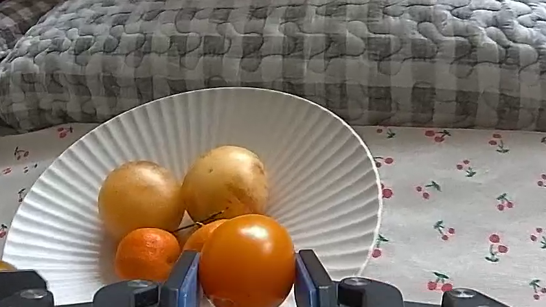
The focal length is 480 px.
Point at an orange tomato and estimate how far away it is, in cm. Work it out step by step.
Position in the image: (248, 265)
Edges: (200, 266), (295, 266)
Apparent span = 295 - 200 = 95 px
Actual span ~ 2.6 cm
Depth = focal length * actual span / apparent span = 480 * 2.6 / 95 = 13.1 cm
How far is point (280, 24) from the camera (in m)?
0.348
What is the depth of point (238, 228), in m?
0.134
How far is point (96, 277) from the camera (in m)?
0.257
